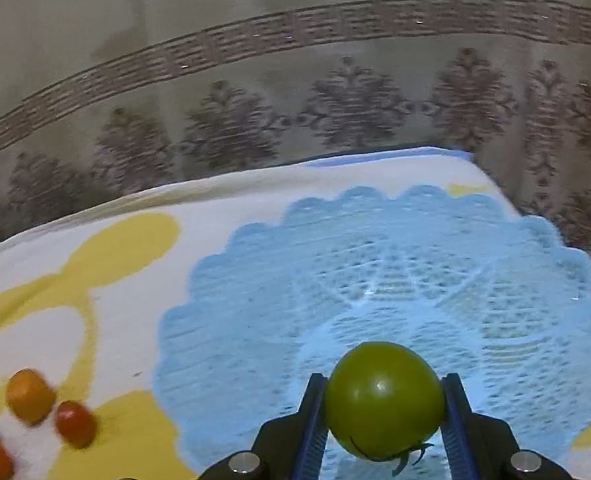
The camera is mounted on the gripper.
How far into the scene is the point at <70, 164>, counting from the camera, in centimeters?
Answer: 52.4 centimeters
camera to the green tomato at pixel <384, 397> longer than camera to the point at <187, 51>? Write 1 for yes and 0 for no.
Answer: 0
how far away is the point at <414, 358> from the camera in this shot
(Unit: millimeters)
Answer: 106 millimeters
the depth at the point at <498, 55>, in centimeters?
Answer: 43.2 centimeters
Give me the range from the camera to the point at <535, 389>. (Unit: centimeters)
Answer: 15.3 centimeters
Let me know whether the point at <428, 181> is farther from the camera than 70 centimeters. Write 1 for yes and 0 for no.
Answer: 0
